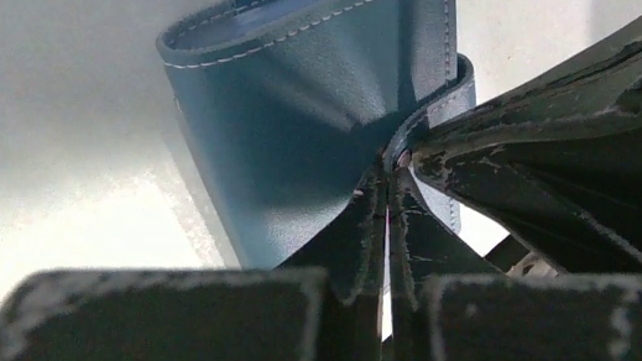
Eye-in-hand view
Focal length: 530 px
> Where's the wallet relative to the claw, left or right? Return JSON.
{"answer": "left"}
